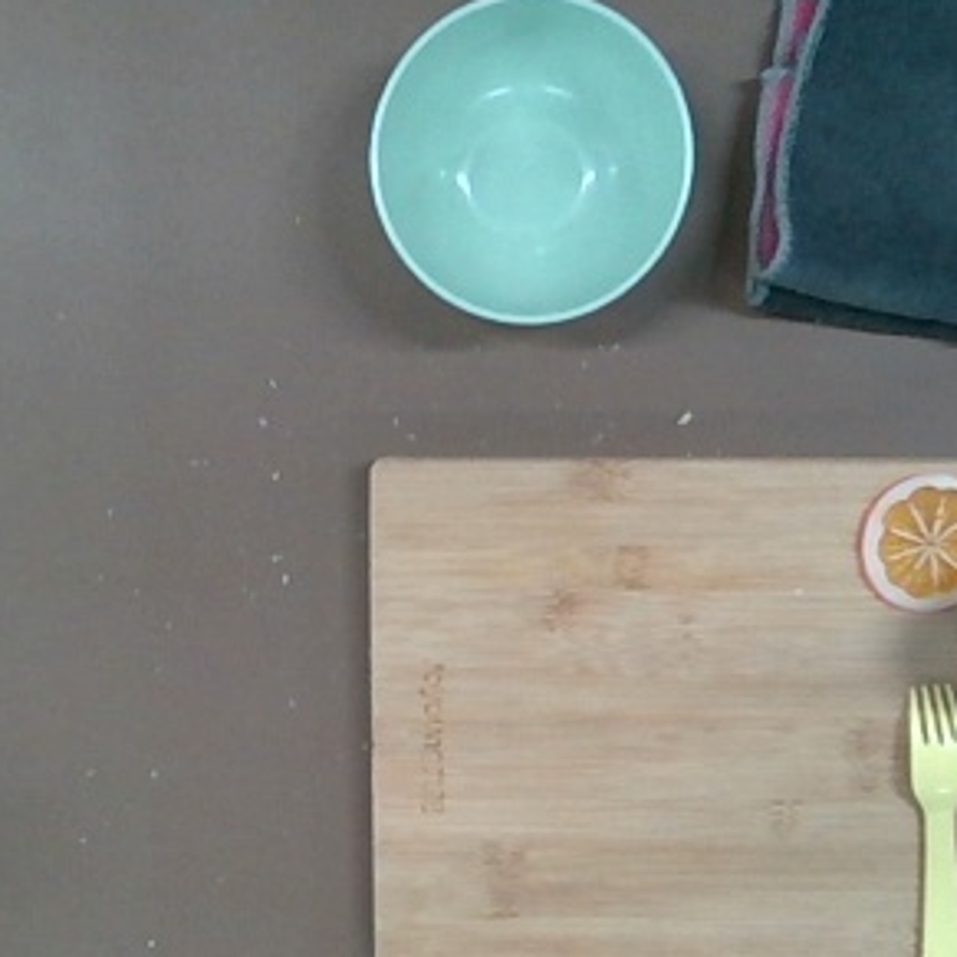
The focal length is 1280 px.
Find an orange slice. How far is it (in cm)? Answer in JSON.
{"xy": [929, 531], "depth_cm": 52.5}
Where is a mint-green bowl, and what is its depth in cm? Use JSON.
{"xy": [534, 126], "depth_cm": 50.4}
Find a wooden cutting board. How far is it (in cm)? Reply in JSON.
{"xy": [646, 675], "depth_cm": 54.4}
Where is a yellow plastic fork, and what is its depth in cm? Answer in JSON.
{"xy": [945, 767], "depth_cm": 53.6}
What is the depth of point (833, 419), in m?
0.537
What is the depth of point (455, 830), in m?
0.560
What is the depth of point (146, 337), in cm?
54.1
